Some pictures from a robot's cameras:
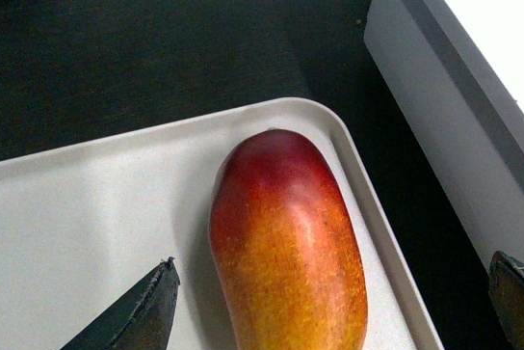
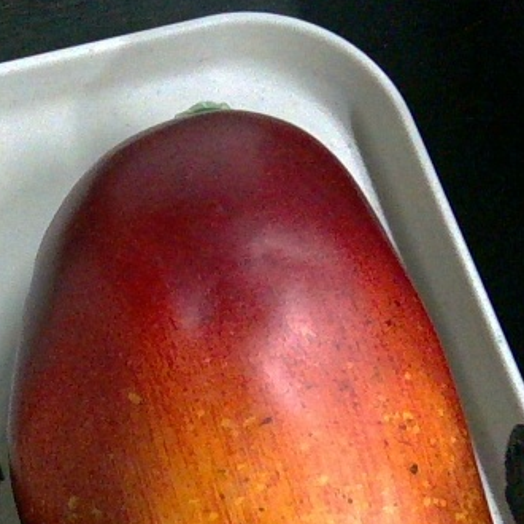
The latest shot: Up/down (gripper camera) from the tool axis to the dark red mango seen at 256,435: Up.
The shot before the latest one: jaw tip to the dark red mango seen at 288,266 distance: 1.6in.
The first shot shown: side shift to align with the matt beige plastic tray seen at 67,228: Left 5.0in.
